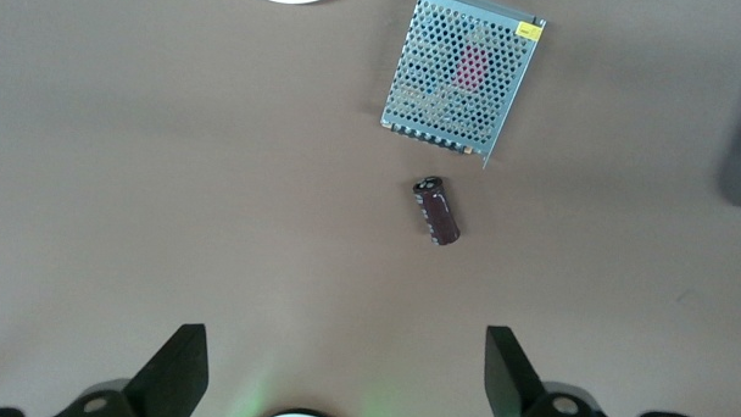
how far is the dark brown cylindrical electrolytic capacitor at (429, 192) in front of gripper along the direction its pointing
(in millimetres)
around 283 millimetres
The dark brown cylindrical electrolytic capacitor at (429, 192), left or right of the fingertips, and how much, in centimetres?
right by 6.0 centimetres
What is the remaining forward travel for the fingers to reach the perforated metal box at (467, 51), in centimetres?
around 23.2 centimetres
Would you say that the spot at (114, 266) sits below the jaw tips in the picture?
no
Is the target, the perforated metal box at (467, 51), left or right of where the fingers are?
right
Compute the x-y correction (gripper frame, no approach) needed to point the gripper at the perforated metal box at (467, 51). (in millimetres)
right by 84 millimetres and up by 140 millimetres
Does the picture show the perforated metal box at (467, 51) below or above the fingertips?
above
